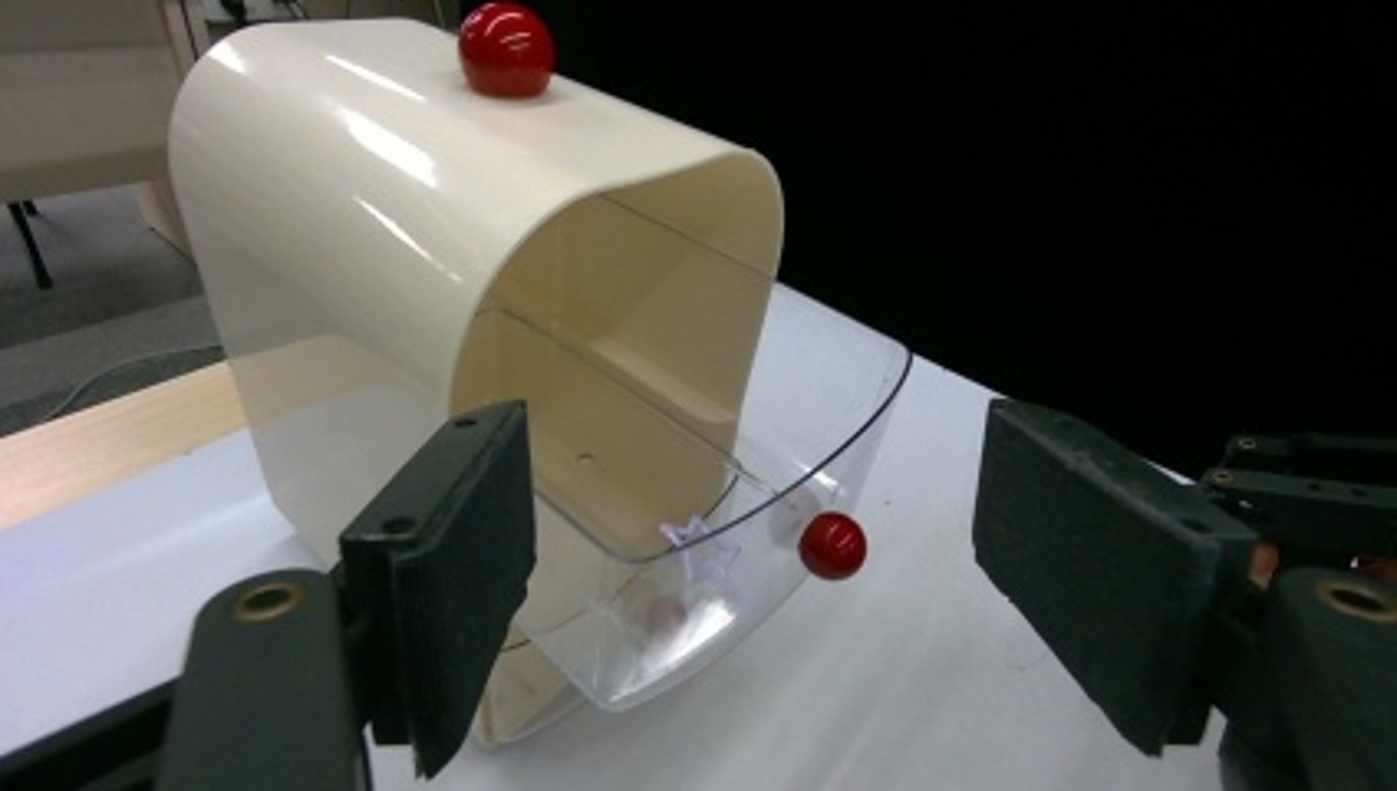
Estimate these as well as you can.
(1) Depth reading at the small red knob located at (835, 545)? Measure in cm. Return JSON.
Solution: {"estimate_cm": 17.8}
(2) is the small red knob located at (835, 545) thinner than 3 cm across
Return JSON.
Solution: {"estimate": true}
